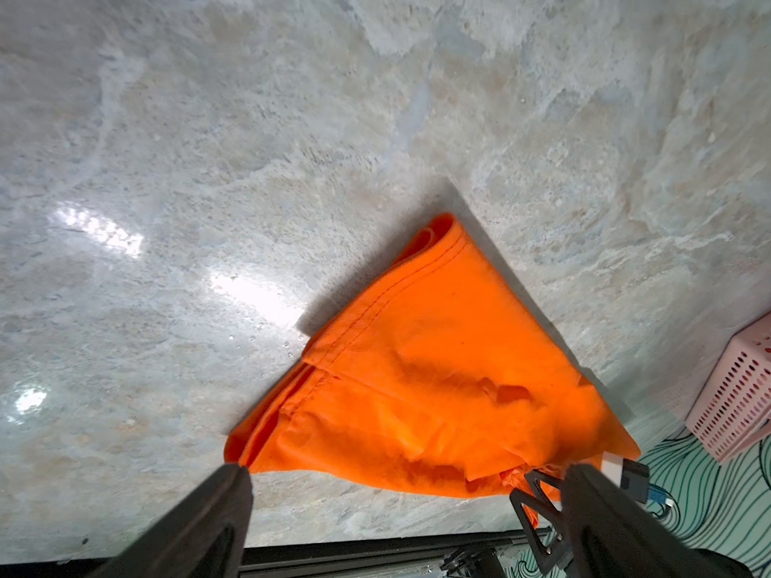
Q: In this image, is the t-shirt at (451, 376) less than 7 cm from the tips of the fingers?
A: no
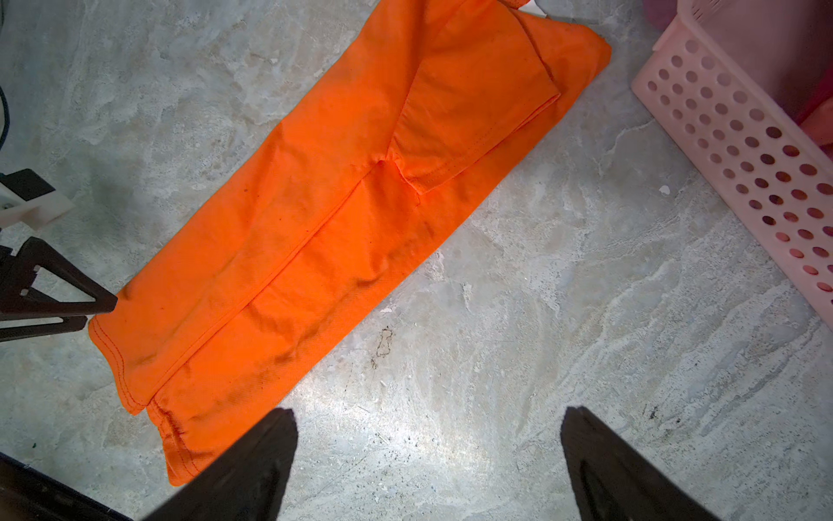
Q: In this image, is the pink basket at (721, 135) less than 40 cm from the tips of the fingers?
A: yes
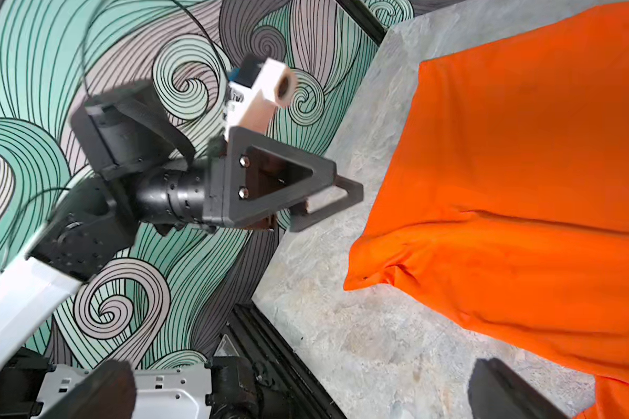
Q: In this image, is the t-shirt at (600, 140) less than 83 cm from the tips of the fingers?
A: yes
